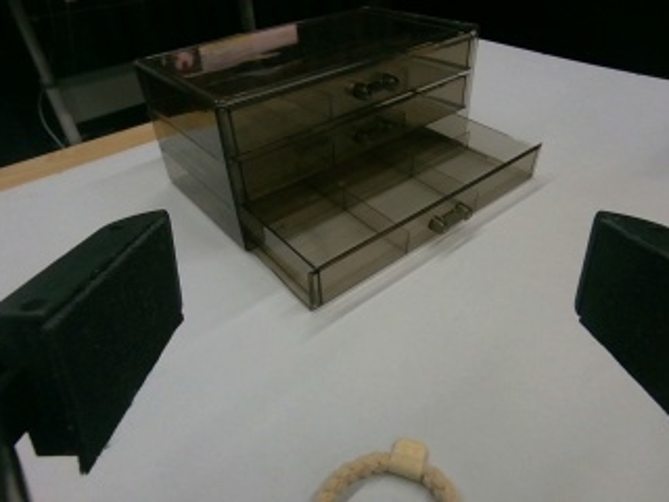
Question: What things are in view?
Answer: A smoky see-through drawer unit, a braided beige ring, a white tabletop and two dark gripper fingers are in view.

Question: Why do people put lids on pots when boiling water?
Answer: A lid traps heat, so the water boils faster.

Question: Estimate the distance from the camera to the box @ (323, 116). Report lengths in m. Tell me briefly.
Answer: 0.302 meters from the camera.

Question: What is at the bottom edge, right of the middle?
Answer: It is part of a beige braided loop with a pale, wood-like piece on it.

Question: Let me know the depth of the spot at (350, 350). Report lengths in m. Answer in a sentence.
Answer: The depth is 0.251 meters.

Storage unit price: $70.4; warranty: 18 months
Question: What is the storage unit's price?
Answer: The storage unit's price is $70.4.

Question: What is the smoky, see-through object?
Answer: It is a small plastic organizer with three drawers.

